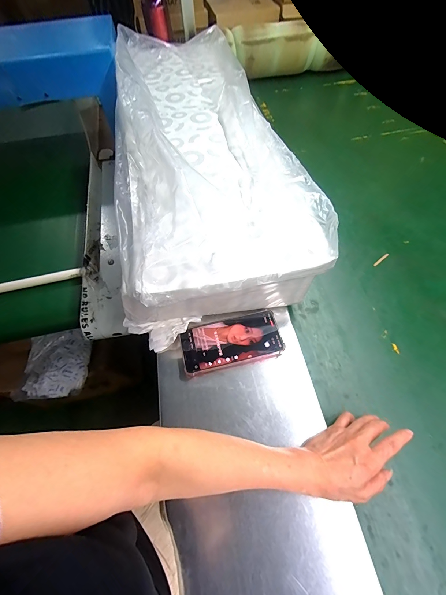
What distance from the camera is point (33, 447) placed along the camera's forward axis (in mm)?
189

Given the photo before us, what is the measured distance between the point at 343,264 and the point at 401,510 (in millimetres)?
410

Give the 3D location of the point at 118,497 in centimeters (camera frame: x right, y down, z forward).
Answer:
(-8.6, 16.5, 22.2)

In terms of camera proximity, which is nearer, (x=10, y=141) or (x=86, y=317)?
(x=86, y=317)

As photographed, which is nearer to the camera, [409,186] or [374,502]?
[374,502]

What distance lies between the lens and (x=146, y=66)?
0.77m

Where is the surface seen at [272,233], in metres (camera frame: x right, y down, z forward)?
(0.078, -0.102, 0.428)

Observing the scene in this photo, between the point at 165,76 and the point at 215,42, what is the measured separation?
0.20m

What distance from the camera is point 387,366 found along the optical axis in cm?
45.4

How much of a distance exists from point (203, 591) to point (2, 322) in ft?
2.03

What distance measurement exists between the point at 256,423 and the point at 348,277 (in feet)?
1.13

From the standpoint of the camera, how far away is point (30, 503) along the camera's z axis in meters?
0.17

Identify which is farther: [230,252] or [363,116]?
[363,116]

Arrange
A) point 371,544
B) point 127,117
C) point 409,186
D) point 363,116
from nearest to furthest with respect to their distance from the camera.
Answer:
point 371,544 < point 127,117 < point 409,186 < point 363,116

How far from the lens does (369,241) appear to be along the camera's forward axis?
1.963 feet

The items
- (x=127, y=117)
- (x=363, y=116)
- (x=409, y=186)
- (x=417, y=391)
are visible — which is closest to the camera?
(x=417, y=391)

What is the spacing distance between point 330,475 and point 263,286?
0.855 feet

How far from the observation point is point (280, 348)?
43.1 centimetres

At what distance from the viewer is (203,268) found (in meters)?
0.39

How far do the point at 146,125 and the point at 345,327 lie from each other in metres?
0.51

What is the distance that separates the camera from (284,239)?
41.9 centimetres

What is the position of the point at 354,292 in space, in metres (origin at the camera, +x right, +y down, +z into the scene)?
(0.258, -0.010, 0.529)

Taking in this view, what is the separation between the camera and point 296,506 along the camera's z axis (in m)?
0.34
